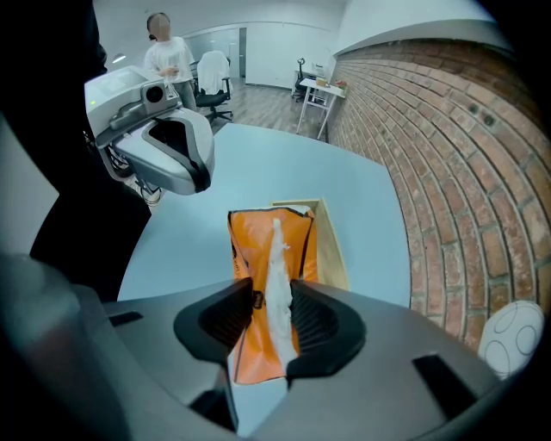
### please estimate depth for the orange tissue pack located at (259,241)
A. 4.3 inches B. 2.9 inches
A.

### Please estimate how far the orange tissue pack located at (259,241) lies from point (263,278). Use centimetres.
3.2 centimetres.

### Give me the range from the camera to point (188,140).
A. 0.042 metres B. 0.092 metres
B.

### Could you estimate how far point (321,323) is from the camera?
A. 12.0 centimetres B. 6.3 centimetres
B.

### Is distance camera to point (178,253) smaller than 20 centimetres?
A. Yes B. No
B.

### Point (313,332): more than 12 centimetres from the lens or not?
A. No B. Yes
A.

